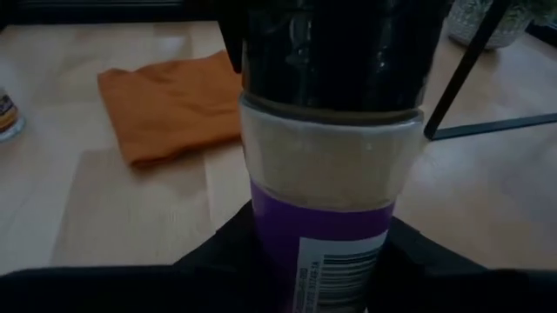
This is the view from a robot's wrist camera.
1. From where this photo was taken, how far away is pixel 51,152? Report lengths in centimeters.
Pixel 51,152 sits about 20.4 cm away.
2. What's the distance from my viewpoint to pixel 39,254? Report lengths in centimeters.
Looks like 15.4 cm.
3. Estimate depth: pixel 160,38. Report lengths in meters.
0.340 m from the camera.
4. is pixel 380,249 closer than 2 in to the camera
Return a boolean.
false
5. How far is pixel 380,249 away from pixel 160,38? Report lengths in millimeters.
About 360 mm.
